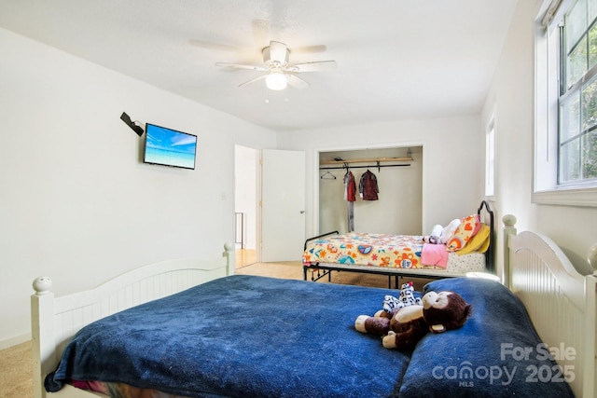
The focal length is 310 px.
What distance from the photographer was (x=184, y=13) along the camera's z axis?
6.81 feet

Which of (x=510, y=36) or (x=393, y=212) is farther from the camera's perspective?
(x=393, y=212)

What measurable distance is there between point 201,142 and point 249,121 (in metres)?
1.17

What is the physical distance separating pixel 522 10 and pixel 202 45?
219 cm

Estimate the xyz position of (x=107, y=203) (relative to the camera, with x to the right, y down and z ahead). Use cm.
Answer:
(-184, 4, 299)

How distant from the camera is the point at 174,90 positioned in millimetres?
3623

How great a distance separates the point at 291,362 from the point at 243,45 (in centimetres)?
233

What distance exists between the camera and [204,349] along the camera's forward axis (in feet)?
3.92

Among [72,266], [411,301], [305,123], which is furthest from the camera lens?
[305,123]

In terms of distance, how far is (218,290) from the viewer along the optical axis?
2.00 m

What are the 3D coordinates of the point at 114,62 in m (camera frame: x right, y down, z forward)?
(-1.70, -1.25, 2.86)

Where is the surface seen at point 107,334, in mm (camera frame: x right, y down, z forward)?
(-809, 573, 1318)

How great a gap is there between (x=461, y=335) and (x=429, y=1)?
1926 millimetres

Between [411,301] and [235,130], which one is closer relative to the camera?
[411,301]

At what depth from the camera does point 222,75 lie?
3.12 meters

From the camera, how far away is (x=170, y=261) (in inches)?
81.1

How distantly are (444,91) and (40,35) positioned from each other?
12.7 ft

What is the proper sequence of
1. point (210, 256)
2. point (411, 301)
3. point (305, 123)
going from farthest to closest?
point (305, 123) → point (210, 256) → point (411, 301)

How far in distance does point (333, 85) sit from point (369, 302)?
2.43 m

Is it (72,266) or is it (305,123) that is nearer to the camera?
(72,266)

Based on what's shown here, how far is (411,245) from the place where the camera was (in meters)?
3.61

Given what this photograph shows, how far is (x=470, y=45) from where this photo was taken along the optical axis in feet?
8.20

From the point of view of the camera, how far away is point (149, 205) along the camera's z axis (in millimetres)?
3420
